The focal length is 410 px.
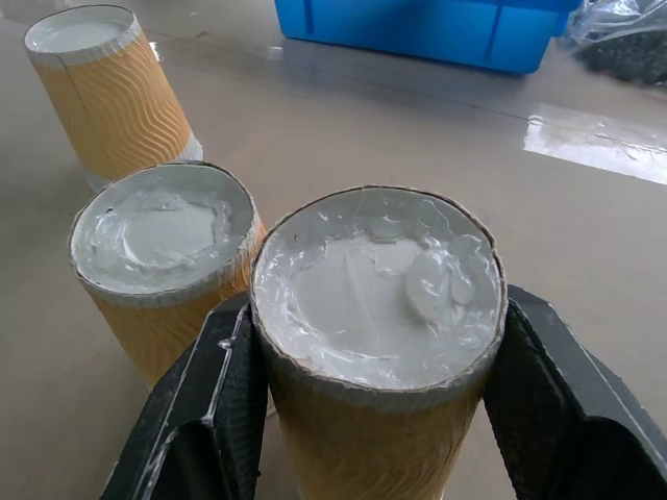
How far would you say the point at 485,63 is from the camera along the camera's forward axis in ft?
1.04

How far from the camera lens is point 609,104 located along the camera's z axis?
0.30m

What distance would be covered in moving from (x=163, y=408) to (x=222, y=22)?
41.1 centimetres

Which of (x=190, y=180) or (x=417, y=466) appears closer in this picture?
(x=417, y=466)

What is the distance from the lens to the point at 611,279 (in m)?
0.20

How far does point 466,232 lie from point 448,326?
0.98 inches

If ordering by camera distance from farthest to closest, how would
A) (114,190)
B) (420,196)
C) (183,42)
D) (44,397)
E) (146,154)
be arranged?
(183,42) > (146,154) > (44,397) > (114,190) > (420,196)

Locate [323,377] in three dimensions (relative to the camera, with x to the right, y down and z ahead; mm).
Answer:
(-1, 22, 71)

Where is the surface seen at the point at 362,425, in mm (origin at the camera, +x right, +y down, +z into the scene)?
(6, 32, 74)

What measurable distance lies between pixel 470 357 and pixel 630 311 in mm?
170

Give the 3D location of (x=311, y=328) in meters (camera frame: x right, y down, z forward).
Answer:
(-0.003, 0.016, 0.081)

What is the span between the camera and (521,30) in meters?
0.29

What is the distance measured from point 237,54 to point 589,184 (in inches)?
11.41

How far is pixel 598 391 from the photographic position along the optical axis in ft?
0.20

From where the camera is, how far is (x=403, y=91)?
1.032 ft

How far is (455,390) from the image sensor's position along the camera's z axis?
0.07m

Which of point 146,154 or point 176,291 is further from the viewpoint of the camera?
point 146,154

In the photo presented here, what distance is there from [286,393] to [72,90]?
0.20 meters

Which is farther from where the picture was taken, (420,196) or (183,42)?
(183,42)

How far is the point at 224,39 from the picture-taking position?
1.212 feet

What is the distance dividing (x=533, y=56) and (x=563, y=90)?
36 mm

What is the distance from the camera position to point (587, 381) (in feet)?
0.20

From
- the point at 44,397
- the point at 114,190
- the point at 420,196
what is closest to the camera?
the point at 420,196
